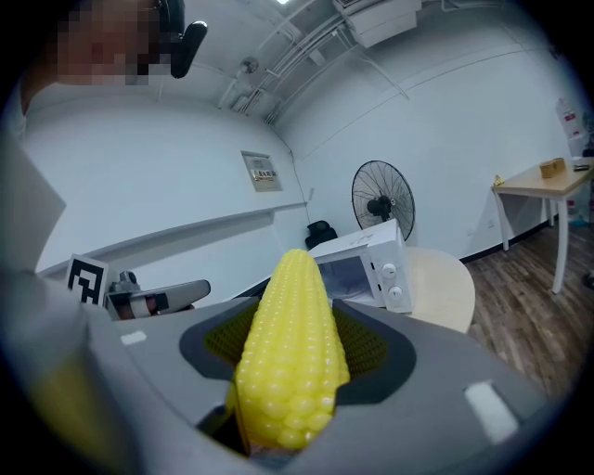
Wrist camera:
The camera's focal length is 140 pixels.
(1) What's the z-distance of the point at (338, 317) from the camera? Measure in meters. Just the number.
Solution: 0.09
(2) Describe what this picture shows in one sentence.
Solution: A gripper holds a yellow ear of corn in a white-walled room, with a white microwave and a black fan behind it.
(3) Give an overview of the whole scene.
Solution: A wide-angle view shows a yellow ear of corn held in a grey gripper. Behind it are a white microwave on a light, rounded tabletop and a black fan near the wall. The room has white walls, pipes along the ceiling and a wood-look floor, with another table on the right.
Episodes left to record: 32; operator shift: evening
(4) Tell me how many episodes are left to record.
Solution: 32 episodes
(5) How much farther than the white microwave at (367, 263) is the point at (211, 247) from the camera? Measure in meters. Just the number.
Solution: 0.64
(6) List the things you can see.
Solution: An ear of corn, a gripper, a white microwave, a black fan, a black and white square marker and a table with pale legs.
